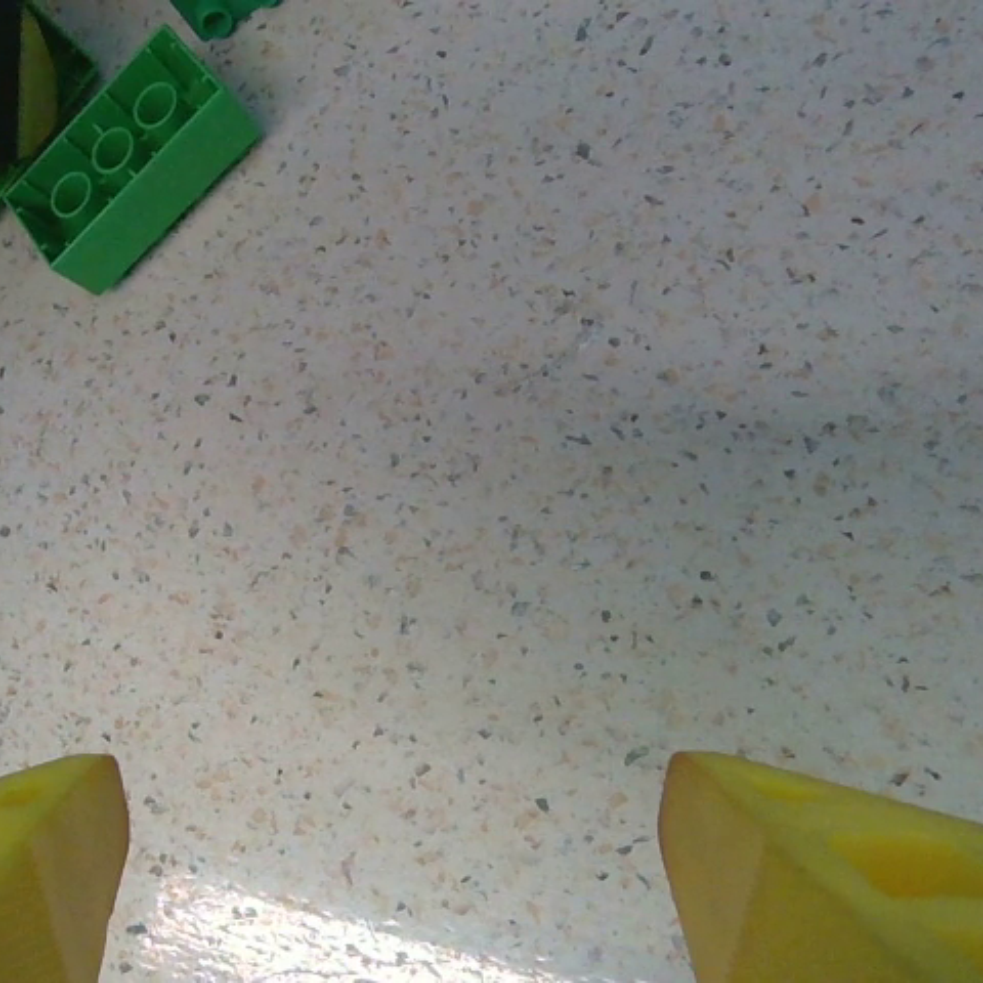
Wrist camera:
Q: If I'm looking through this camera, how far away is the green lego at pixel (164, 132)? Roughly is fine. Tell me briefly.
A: About 20 cm from the camera.
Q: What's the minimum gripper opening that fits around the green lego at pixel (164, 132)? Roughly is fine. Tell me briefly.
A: Somewhere near 4 cm.
